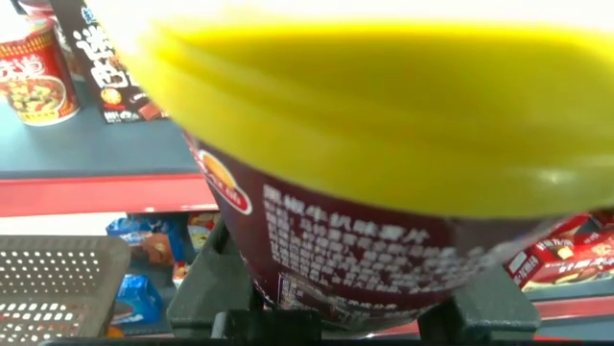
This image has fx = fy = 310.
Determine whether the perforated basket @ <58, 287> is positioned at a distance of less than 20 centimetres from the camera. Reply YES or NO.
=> NO
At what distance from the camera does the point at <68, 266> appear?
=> 32.7 centimetres, roughly.
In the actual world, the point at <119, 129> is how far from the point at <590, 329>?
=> Roughly 97.8 centimetres.
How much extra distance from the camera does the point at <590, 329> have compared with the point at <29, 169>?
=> It's 38.8 centimetres farther away.
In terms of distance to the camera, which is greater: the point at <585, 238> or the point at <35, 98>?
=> The point at <585, 238> is more distant.
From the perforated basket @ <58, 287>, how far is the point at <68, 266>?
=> About 3.6 centimetres apart.
